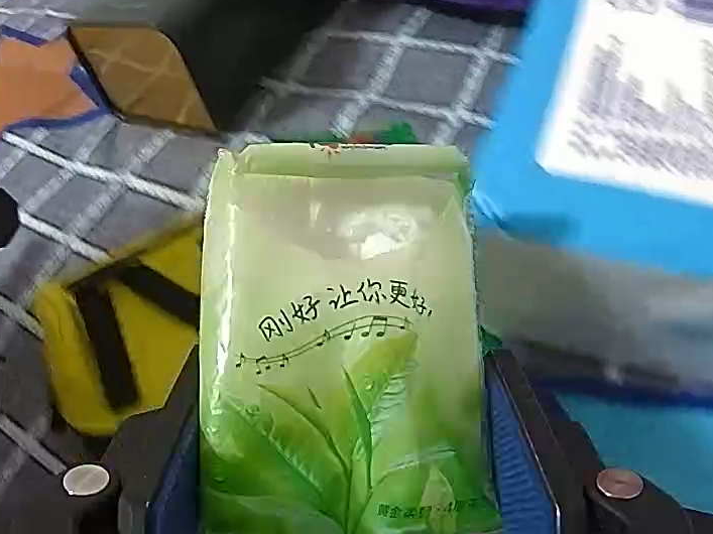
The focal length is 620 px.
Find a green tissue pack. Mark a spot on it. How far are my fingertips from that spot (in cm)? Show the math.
Where the fingertips would meet: pixel (359, 375), depth ≈ 12.9 cm
Green tissue pack: pixel (338, 275), depth ≈ 10.4 cm
Ahead = object depth - fingertip depth = 10.4 - 12.9 = -2.5 cm
Right of the fingertips ≈ -0.4 cm
Down from the fingertips ≈ -2.5 cm
Straight-line distance = √(ahead² + right² + down²) = √((-2.5)² + (-0.4)² + (-2.5)²) = 3.6 cm
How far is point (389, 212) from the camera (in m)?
0.111
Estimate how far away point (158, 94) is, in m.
0.270
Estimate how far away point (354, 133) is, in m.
0.255
